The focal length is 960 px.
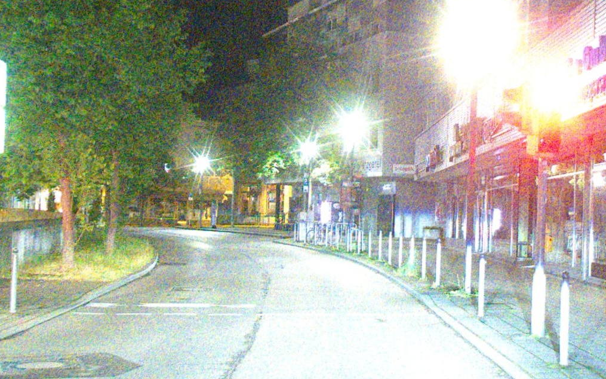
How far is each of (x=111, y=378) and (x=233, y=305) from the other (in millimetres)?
7101

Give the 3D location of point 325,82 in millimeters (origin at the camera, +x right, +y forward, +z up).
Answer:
(1204, 52223, 5487)

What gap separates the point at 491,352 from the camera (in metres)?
10.6

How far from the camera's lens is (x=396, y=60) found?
177ft

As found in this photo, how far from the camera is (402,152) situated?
177 ft

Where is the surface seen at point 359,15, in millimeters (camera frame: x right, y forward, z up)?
(3535, 59852, 10280)

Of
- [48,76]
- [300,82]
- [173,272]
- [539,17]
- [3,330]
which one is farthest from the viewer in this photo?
[300,82]

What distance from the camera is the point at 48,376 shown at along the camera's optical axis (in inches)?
357

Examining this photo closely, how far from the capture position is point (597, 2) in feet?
54.2

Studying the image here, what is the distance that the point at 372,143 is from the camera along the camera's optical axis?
55589mm

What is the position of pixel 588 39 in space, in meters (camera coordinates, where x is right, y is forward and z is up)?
(5.14, 17.15, 2.57)

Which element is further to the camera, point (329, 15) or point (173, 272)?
point (329, 15)

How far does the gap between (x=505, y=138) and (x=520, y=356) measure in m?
14.7

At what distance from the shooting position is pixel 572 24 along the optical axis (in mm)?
18291

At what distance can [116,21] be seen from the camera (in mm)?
19808

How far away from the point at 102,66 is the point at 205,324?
9195mm

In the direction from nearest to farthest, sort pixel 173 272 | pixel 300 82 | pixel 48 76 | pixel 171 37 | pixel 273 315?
pixel 273 315, pixel 48 76, pixel 173 272, pixel 171 37, pixel 300 82

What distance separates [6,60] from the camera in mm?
19678

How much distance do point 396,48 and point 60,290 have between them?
38.6m

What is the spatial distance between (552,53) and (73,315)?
10993 millimetres

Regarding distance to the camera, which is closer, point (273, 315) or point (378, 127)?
point (273, 315)

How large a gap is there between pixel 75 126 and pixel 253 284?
5221mm

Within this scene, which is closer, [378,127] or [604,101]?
[604,101]
